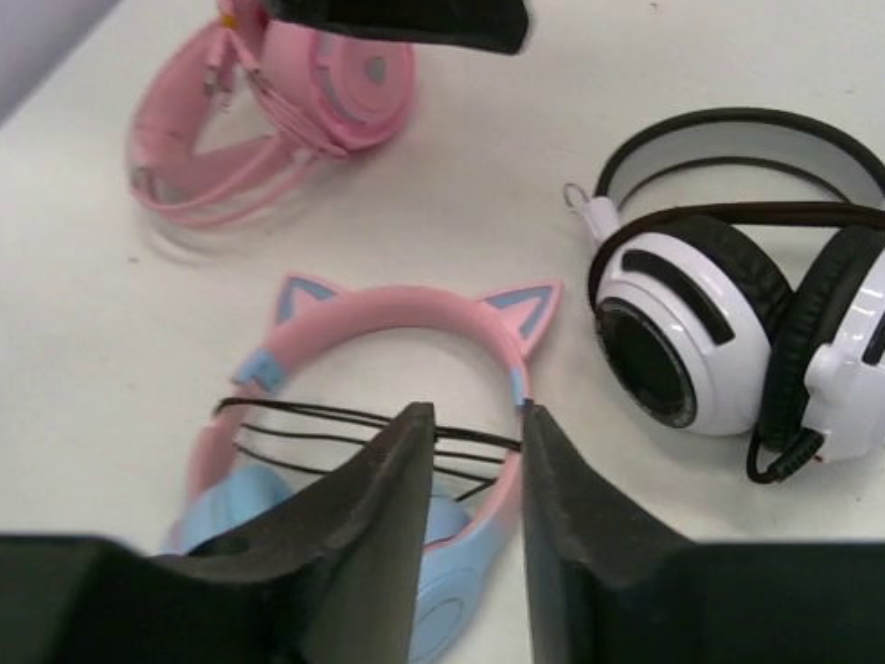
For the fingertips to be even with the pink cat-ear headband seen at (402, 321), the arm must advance 7 inches.
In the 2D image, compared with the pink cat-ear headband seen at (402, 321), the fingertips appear lower.
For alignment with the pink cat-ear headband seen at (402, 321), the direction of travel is left.
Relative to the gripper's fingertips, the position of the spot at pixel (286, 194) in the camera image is higher.
